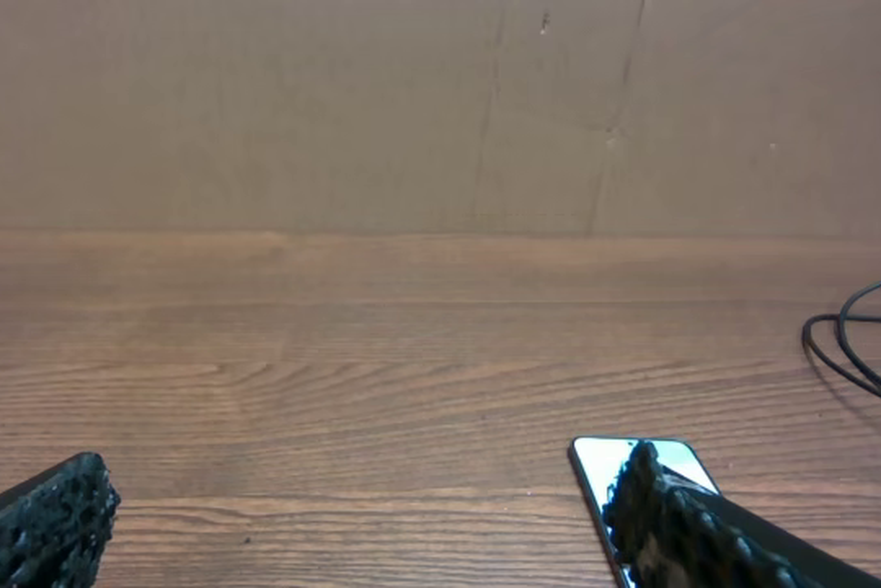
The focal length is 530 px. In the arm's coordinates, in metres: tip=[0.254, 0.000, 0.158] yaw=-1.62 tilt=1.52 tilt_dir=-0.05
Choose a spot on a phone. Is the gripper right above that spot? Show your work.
Phone: at (601, 454)
Going straight down, the gripper lands: below the image
Error right in the image ~ 0.150 m
Error up in the image ~ 0.167 m
Image right, in the arm's axes = (cos(yaw), sin(yaw)) = (cos(-1.62), sin(-1.62)) = (-0.049, -0.999)
Image up, in the arm's axes = (-sin(yaw), cos(yaw)) = (0.999, -0.049)
Move = error right * image right + error up * image up = 0.150 * (-0.049, -0.999) + 0.167 * (0.999, -0.049) = (0.159, -0.158) m
Target = tip + move = (0.254, 0.000) + (0.159, -0.158) = (0.413, -0.158) m
Distance to move = sqrt(0.159**2 + (-0.158)**2) = 0.224 m
Lined up (within 0.02 m)? 0.224 >= 0.02, so no
